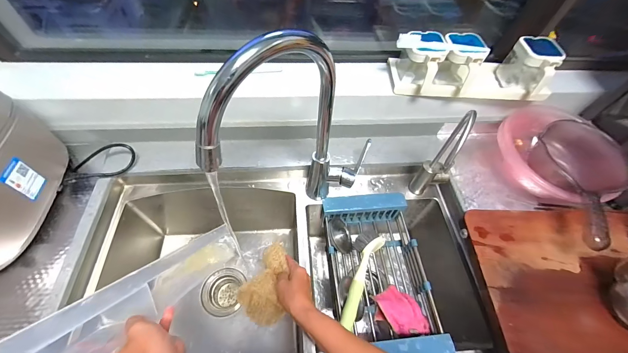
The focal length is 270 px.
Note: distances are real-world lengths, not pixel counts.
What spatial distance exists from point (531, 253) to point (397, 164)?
0.311m

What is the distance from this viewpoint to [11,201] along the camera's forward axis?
41.9 centimetres

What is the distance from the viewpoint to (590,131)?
0.631 metres

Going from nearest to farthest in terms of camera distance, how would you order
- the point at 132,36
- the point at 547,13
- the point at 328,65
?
1. the point at 328,65
2. the point at 547,13
3. the point at 132,36

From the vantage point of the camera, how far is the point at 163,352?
31.5 cm

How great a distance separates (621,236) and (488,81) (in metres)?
0.413

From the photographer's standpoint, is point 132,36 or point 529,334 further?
point 132,36

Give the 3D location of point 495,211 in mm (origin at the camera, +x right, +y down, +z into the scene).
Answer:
(364, 69, 534)

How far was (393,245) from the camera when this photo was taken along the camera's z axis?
64.9 centimetres

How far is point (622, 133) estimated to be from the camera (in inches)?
23.36

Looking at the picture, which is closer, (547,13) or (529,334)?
(529,334)

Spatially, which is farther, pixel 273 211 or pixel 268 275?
pixel 273 211

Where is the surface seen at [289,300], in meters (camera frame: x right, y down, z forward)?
(-0.038, 0.195, 0.420)

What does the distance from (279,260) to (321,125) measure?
0.890ft

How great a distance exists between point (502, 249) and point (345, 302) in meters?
0.310

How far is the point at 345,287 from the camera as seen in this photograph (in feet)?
1.765

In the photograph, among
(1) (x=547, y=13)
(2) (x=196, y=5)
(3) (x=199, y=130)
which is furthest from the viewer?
(2) (x=196, y=5)

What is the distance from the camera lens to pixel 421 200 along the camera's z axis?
2.235 ft

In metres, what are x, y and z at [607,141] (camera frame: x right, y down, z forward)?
(0.647, -0.077, 0.586)

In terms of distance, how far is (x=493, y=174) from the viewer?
628 mm

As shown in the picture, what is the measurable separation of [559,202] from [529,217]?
4.28 inches

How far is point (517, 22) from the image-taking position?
63.2 centimetres

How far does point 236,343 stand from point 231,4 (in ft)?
3.721
